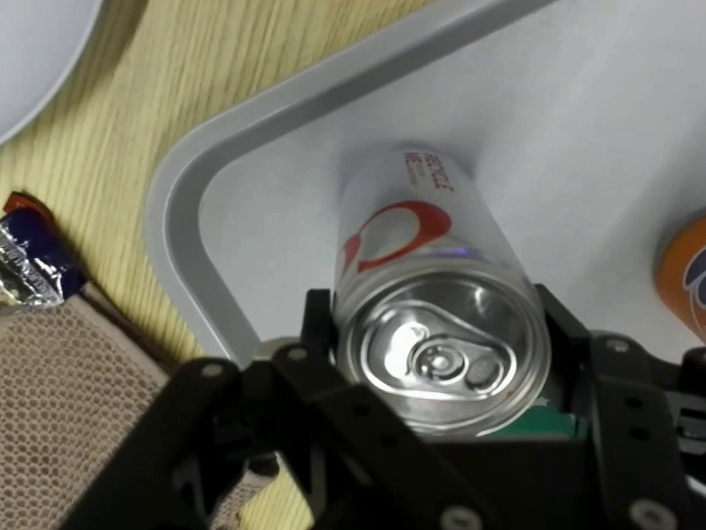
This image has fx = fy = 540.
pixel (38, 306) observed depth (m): 0.249
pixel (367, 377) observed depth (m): 0.147
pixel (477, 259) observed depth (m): 0.138
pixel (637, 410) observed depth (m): 0.093
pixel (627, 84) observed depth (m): 0.214
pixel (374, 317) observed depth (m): 0.141
